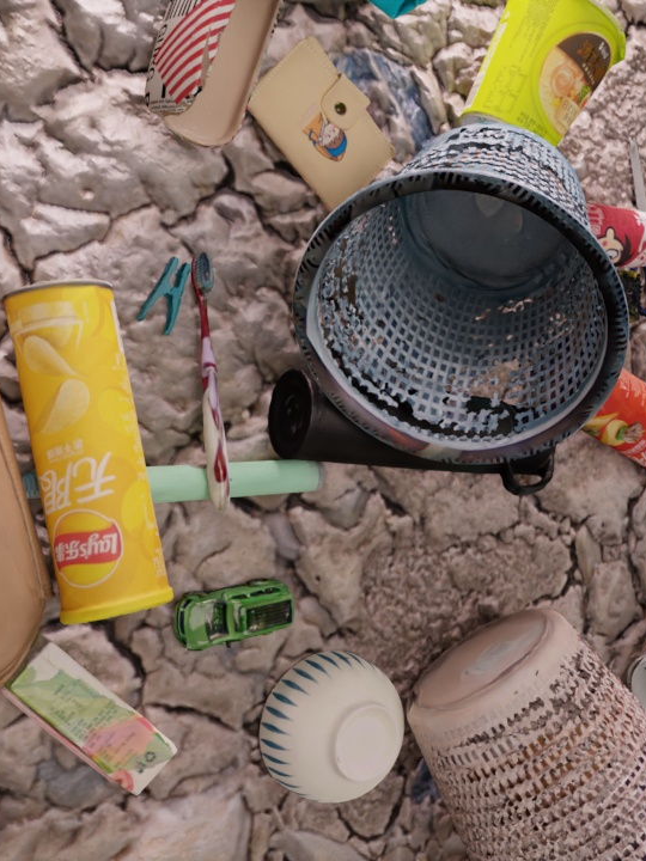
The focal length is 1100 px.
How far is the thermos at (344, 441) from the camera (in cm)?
87.2
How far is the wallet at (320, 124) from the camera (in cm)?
84.1
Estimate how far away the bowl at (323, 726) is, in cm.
85.3
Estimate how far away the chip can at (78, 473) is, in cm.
70.7
